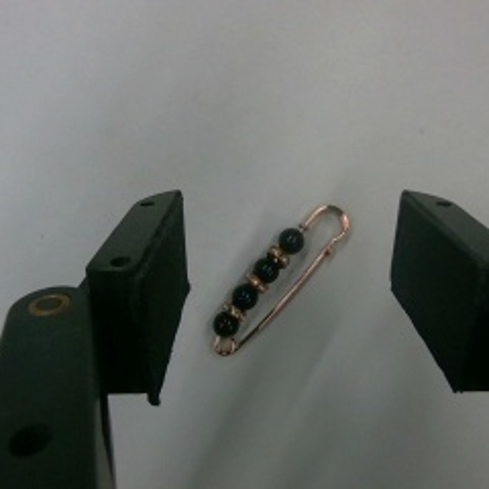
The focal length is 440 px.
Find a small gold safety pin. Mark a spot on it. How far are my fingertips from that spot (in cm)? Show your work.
Where the fingertips would meet: pixel (280, 225), depth: about 10.8 cm
Small gold safety pin: pixel (272, 263), depth: about 12.9 cm
Forward = object depth - fingertip depth = 12.9 - 10.8 = 2.1 cm
Right of the fingertips: about -0.2 cm
Down from the fingertips: about 1.0 cm
Total distance = sqrt(forward^2 + right^2 + down^2) = sqrt(2.1^2 + (-0.2)^2 + 1.0^2) = 2.3 cm
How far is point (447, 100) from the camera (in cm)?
13.8
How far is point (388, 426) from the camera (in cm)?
13.1
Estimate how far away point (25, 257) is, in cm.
13.6
